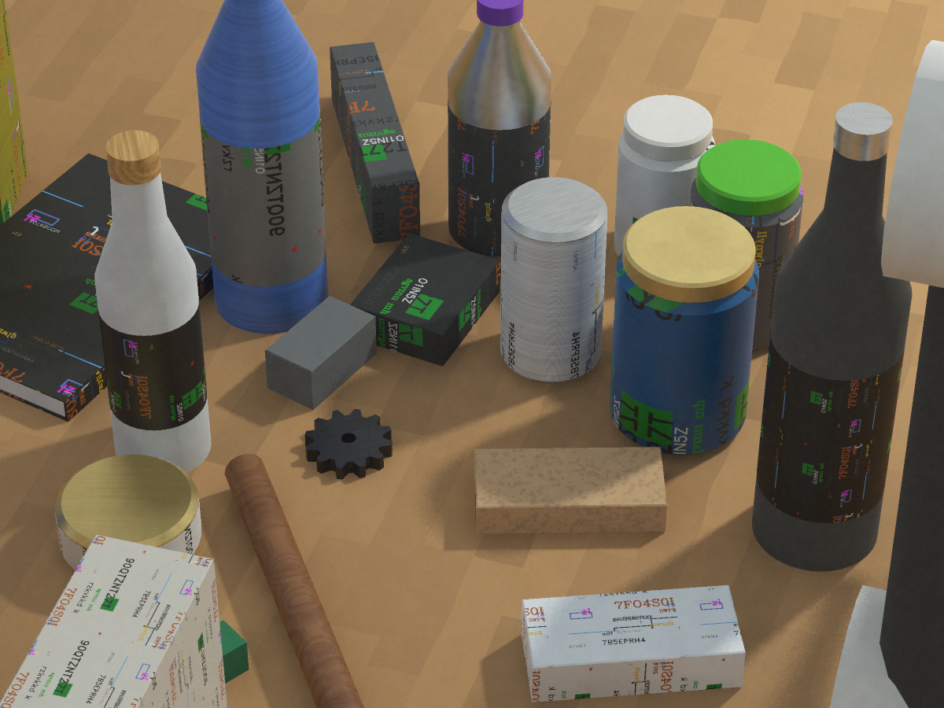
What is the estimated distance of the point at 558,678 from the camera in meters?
1.436

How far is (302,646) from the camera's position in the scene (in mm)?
1451

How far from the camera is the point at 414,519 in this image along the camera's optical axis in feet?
5.121

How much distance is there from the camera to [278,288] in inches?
65.81

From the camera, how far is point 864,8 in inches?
78.66

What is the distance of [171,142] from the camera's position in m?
1.860

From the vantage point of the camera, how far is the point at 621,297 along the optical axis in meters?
1.551

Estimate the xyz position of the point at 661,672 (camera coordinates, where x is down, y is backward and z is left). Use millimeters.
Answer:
(179, -1442, -106)

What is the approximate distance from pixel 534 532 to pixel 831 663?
0.651 feet

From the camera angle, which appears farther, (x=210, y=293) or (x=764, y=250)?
(x=210, y=293)

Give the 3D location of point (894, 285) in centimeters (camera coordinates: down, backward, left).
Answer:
(-3.8, -141.1, -23.2)

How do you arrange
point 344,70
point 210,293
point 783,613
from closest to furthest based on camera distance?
point 783,613
point 210,293
point 344,70

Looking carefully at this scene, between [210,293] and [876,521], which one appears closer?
[876,521]

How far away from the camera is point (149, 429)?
1.562 m

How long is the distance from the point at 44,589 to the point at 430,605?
22.8 centimetres

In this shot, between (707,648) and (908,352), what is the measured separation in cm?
33.2

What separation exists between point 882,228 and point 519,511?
0.951 feet

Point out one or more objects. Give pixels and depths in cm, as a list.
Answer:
- gear (348, 444): 159.8 cm
- bottle (833, 366): 142.5 cm
